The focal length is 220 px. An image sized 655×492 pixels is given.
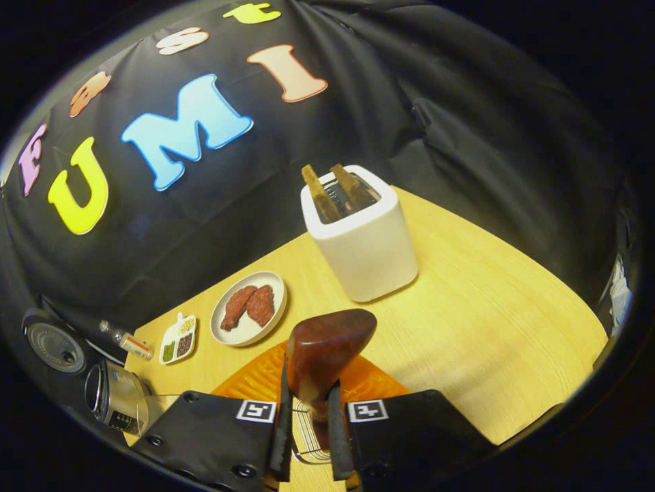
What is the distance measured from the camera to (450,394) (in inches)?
6.33

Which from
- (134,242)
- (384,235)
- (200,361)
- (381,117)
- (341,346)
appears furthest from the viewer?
(381,117)

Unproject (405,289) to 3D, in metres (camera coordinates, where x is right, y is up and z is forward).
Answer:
(0.120, -0.074, 0.316)

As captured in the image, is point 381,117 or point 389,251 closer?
point 389,251

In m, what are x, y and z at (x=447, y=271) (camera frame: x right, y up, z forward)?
(0.186, -0.043, 0.301)

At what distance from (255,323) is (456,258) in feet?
1.242

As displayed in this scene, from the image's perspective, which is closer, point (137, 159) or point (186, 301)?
point (137, 159)

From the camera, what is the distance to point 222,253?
0.642 metres

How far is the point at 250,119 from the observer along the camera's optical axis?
51.8 cm

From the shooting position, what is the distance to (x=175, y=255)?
0.581 metres

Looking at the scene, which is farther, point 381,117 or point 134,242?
point 381,117

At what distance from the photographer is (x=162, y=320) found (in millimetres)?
567

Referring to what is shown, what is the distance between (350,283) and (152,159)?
661 mm

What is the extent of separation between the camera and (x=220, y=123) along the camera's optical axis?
19.25 inches

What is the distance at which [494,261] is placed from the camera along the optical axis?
26.5 cm

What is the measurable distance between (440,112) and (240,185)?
72.1 centimetres

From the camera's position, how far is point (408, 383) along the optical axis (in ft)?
0.653

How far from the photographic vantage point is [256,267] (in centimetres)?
55.9

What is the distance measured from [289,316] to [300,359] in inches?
12.79

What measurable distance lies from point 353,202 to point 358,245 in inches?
2.42

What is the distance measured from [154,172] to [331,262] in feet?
1.991

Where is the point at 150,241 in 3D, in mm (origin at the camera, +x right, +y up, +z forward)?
(-557, 19, 531)

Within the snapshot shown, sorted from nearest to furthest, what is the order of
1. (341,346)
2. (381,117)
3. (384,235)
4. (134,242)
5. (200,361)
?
(341,346)
(384,235)
(200,361)
(134,242)
(381,117)
